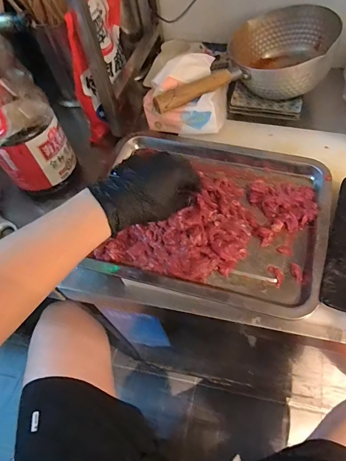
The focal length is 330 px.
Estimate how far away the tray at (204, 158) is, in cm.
49.1
